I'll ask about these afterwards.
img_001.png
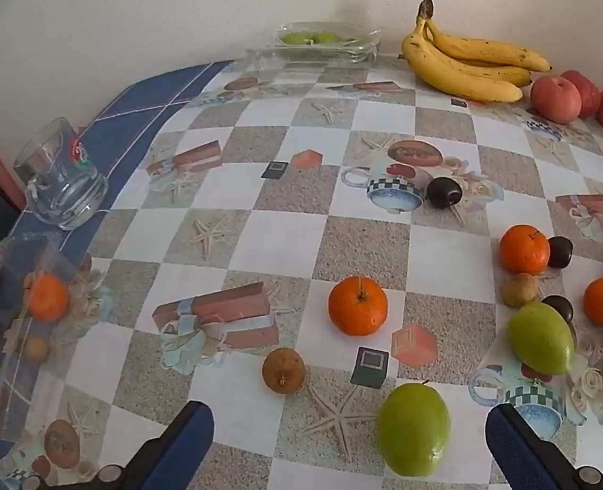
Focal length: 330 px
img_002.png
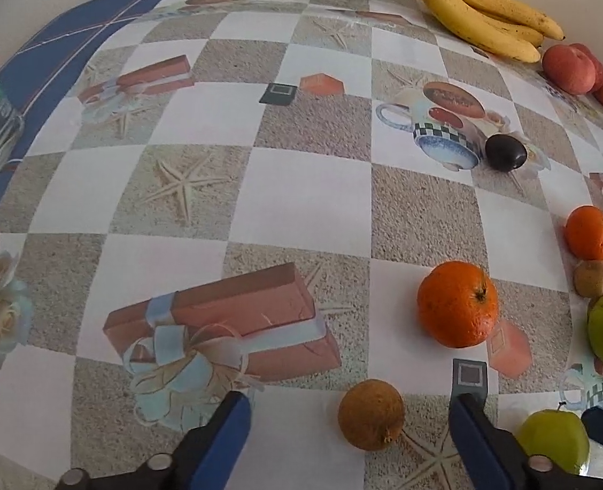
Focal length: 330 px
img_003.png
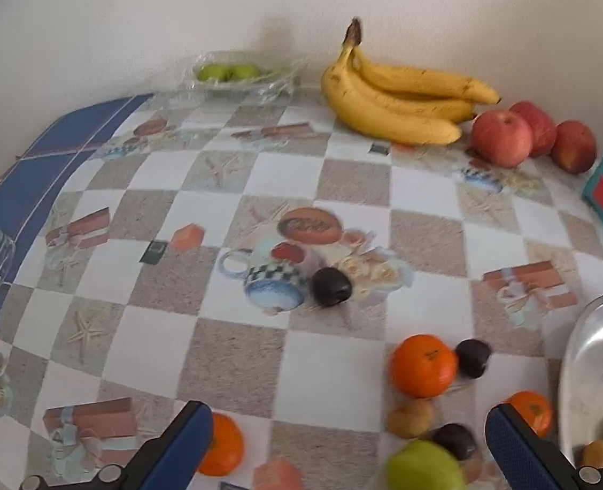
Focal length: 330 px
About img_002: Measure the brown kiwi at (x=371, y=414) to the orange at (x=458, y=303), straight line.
5.3 centimeters

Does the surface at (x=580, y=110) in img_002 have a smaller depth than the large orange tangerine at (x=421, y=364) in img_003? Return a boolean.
false

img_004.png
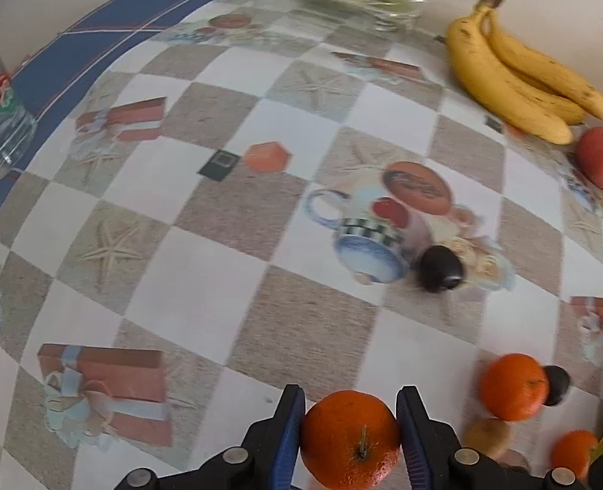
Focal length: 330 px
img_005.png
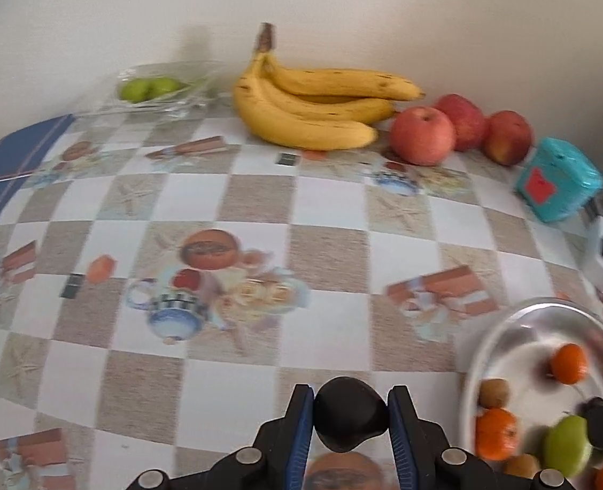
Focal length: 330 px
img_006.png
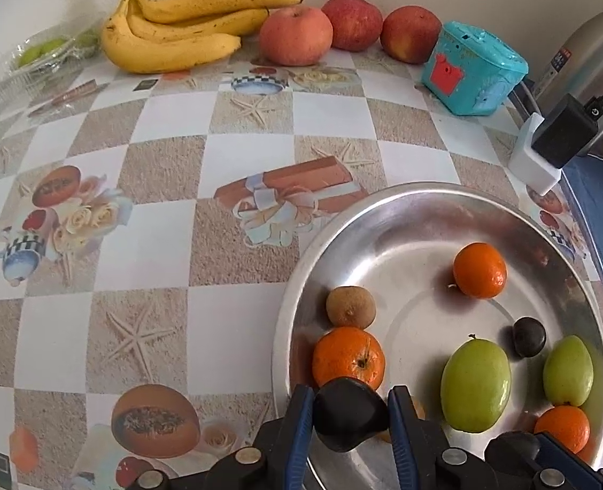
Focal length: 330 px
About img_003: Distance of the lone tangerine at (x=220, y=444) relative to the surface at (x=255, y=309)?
9.8 centimeters

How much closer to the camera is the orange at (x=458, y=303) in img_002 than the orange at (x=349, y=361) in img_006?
2.7 centimeters

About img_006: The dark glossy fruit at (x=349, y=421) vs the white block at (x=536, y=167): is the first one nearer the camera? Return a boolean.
true

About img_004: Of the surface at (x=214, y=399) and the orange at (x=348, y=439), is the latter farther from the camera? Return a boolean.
false

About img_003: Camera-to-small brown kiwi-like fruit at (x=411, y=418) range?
15.5 centimeters

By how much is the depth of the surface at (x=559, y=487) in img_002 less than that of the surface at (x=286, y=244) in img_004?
14.4 centimeters

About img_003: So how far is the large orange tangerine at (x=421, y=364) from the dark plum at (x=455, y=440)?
4.9 centimeters

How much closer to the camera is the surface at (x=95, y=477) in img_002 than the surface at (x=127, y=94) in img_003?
39.8 centimeters

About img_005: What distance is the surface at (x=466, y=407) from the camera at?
16.3 centimeters

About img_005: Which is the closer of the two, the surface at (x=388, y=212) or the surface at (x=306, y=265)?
the surface at (x=306, y=265)

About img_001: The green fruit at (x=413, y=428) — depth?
13.3 centimeters

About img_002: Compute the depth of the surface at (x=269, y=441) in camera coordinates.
11.0 centimeters

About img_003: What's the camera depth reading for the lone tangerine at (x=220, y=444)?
14.5 centimeters

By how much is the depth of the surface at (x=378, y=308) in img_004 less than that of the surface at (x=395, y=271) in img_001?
5.0 centimeters

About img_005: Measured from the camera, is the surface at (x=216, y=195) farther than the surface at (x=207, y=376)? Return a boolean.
true

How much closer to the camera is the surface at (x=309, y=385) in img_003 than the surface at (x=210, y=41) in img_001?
33.0 centimeters

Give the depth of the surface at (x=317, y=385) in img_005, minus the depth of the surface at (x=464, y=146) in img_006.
-6.9 centimeters

